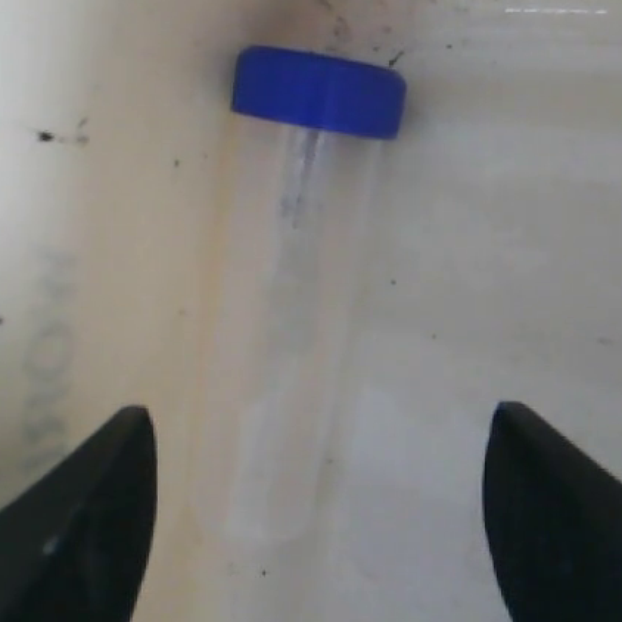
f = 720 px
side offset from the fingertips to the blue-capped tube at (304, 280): 0.003 metres to the left
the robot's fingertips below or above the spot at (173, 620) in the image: above
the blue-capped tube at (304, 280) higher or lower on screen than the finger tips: higher
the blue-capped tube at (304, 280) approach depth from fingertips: 0.053 metres
